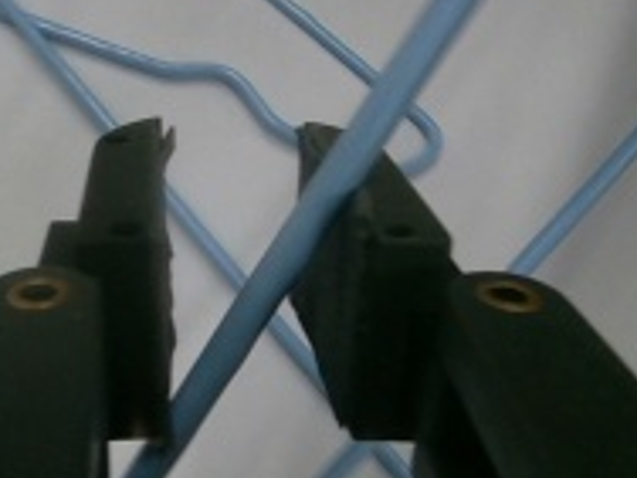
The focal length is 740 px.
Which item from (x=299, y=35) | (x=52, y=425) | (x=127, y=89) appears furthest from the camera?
(x=299, y=35)

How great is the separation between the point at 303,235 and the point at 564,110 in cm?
19.0

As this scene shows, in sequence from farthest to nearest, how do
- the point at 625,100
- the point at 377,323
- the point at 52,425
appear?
the point at 625,100 → the point at 377,323 → the point at 52,425

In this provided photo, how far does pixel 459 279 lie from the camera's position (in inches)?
3.49

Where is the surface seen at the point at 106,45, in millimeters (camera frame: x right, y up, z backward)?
(-67, 61, -224)

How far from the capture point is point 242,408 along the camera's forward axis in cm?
19.8

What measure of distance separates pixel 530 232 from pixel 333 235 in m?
0.157

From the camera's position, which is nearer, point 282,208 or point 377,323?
point 377,323

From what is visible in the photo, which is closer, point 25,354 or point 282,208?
point 25,354

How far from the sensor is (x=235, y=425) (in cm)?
19.6

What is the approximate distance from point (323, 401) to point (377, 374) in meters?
0.116

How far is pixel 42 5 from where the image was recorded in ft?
0.744

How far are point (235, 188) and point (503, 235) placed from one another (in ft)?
0.279

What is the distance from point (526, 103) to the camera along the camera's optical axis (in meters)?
0.264

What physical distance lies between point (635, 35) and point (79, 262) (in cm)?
25.8

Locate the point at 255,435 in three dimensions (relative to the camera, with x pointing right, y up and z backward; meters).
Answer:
(-0.017, -0.053, -0.196)

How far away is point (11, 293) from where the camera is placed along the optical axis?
7.6 cm

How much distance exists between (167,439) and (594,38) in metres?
0.243

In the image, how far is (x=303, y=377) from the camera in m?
0.206

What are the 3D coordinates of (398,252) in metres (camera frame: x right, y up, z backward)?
(0.009, -0.002, -0.088)

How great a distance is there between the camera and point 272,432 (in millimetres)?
198

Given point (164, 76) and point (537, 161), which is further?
point (537, 161)

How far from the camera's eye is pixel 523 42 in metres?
0.273
